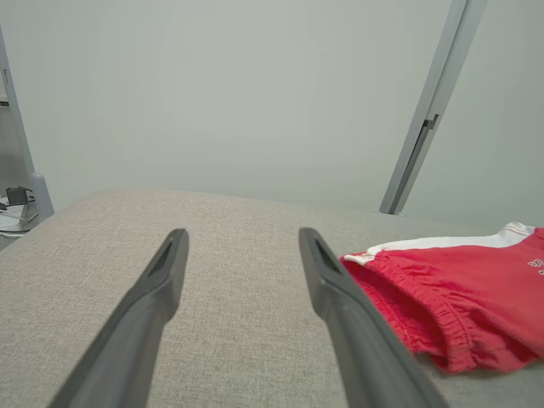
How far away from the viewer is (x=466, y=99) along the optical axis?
612 millimetres

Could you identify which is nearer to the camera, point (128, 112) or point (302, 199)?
point (128, 112)

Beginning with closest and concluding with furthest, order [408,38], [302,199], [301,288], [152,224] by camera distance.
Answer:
[301,288]
[152,224]
[408,38]
[302,199]

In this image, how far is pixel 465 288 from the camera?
0.815 feet

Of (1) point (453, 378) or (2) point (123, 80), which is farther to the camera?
(2) point (123, 80)

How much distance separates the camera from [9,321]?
0.197 m

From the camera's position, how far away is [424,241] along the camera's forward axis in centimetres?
33.8

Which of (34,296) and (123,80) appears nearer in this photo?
(34,296)

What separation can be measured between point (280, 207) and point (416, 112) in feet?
1.354

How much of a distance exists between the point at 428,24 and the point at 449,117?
202 millimetres

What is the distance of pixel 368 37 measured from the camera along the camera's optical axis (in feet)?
1.786

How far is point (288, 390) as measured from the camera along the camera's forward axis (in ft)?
0.606

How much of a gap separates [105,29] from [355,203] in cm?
67.5

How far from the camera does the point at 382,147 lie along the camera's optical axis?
65.4 centimetres

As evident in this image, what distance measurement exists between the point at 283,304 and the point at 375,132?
0.511 m

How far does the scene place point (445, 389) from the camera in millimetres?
201

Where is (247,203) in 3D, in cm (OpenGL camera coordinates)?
(-3.9, 0.1, -42.8)

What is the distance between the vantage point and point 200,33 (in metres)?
0.522

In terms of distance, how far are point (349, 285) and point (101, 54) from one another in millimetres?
665

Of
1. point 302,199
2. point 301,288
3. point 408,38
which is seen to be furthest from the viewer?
point 302,199

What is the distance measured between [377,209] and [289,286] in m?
0.535

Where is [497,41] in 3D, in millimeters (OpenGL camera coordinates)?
(448, 323, -556)

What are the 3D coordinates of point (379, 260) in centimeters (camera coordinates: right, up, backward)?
(9.6, -5.1, -26.0)
